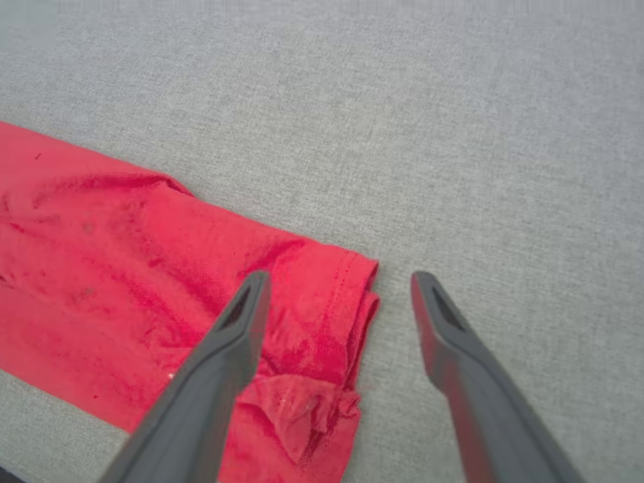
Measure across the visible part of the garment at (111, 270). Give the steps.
Real span ≈ 14.2 cm
Opposite edges: (60, 397), (153, 171)
Apparent span = sqrt((153 - 60)^2 + (397 - 171)^2) = 244 px
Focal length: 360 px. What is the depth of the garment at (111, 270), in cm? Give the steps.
Distance from the camera = focal length * real span / apparent span = 360 * 14.2 / 244 = 21.0 cm
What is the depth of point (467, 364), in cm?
7.6
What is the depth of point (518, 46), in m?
0.248
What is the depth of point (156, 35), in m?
0.288
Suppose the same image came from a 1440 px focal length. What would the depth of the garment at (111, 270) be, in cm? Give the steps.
Distance from the camera = focal length * real span / apparent span = 1440 * 14.2 / 244 = 83.8 cm
